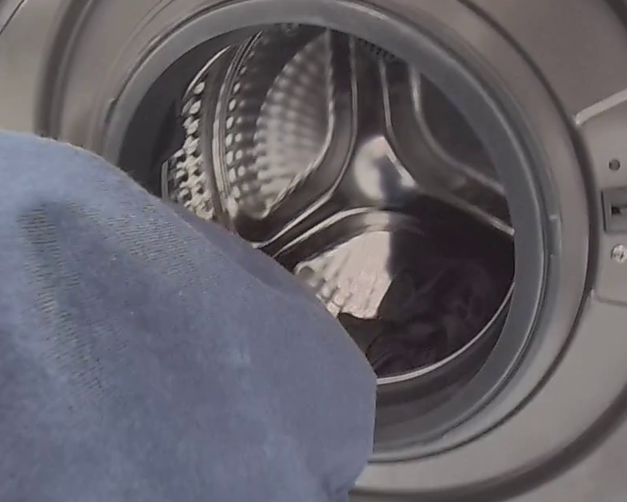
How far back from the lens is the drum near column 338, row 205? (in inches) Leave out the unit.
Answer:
21.8
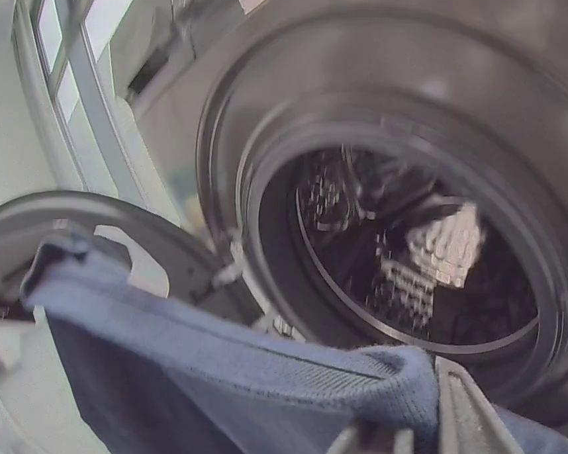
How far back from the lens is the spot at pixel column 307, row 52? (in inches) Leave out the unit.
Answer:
9.0
